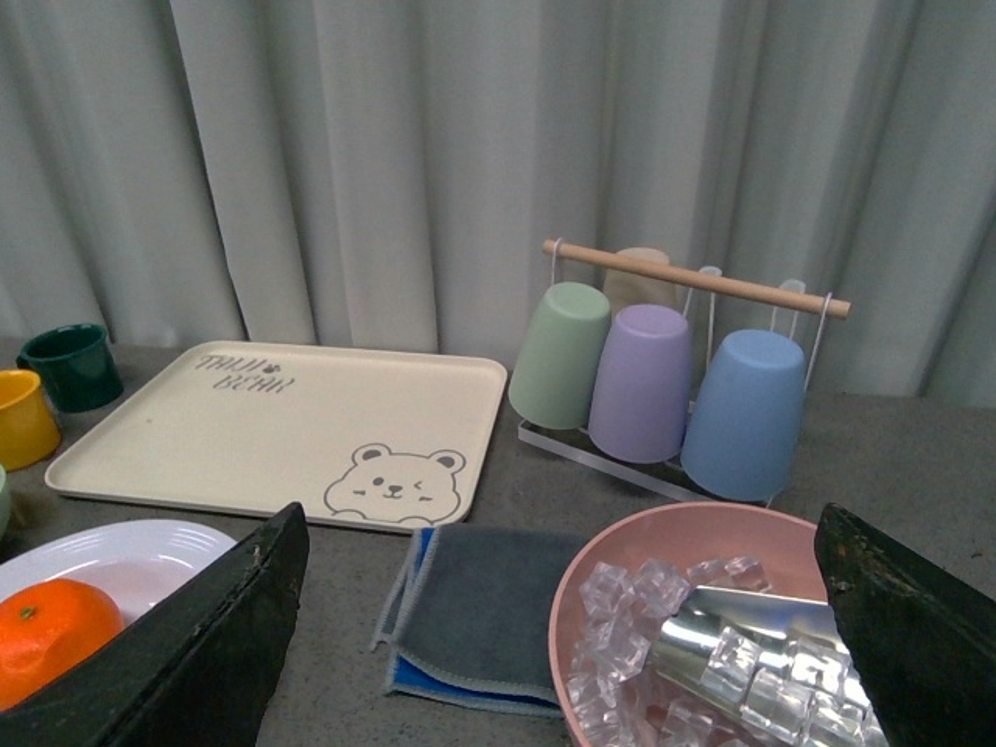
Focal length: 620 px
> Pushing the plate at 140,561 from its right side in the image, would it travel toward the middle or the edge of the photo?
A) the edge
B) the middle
A) the edge
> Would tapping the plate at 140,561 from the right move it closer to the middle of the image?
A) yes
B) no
B) no
